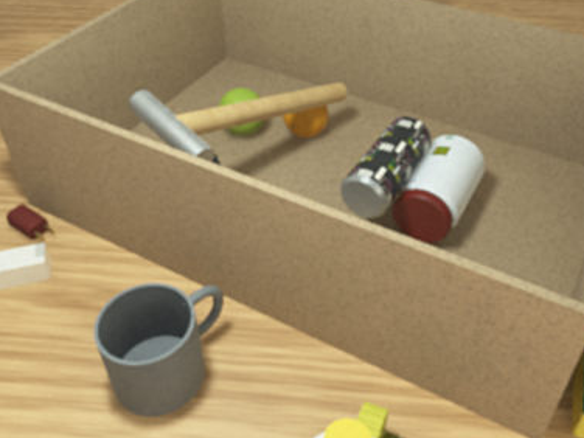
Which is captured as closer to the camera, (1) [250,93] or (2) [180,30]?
(1) [250,93]

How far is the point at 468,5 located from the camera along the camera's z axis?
1.12 m

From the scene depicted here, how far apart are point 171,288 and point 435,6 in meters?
0.47

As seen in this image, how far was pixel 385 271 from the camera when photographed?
19.75 inches

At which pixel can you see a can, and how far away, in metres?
(385,166), 0.642 metres

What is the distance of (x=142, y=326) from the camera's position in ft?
1.98

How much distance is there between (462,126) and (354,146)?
15.4 centimetres

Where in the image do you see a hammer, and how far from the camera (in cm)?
[224,117], 67.2 cm

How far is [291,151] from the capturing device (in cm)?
82.1

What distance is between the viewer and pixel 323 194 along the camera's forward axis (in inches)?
29.92

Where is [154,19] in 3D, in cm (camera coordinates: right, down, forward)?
(-17.9, -26.1, 81.8)

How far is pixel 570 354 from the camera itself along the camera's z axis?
1.488 feet

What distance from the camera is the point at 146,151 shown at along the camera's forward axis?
0.57 m

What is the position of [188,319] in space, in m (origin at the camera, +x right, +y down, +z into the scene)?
(-0.092, 0.089, 0.580)

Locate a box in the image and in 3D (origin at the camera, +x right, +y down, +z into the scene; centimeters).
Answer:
[16,267], at (-27.7, 4.8, 65.8)

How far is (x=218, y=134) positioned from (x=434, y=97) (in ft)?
0.97

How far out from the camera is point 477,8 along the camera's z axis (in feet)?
3.66

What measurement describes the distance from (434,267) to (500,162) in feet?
1.25
